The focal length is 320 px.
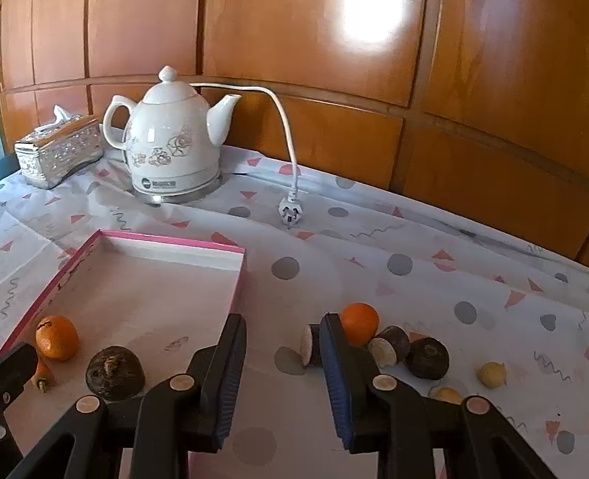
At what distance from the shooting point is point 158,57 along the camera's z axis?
0.51 metres

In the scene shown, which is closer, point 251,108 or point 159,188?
point 159,188

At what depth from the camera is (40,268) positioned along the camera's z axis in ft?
0.96

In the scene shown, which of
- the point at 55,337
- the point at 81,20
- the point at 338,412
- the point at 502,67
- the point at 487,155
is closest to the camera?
the point at 338,412

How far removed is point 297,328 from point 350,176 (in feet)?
1.00

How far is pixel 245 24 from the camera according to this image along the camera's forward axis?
429 mm

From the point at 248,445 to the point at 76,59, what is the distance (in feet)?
2.97

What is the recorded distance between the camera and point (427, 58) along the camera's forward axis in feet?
1.20

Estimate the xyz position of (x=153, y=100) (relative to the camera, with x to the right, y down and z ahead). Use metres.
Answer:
(-0.198, -0.198, 0.386)

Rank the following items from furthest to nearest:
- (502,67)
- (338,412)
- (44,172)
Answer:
(44,172), (502,67), (338,412)

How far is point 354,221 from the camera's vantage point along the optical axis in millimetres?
441

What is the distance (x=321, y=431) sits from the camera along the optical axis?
201 mm

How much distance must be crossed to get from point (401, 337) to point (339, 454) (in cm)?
11.0

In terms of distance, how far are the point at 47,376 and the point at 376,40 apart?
54.3 centimetres

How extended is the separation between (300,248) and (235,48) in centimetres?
36.2

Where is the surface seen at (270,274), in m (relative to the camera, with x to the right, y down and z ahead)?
(-0.025, 0.037, 0.332)

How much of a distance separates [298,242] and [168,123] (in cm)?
23.8

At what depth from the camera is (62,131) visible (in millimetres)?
456

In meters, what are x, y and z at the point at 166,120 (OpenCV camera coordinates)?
(-0.174, -0.163, 0.384)

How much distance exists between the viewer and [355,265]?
1.162 feet

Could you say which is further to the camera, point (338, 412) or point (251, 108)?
point (251, 108)

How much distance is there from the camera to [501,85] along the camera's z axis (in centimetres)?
33.7
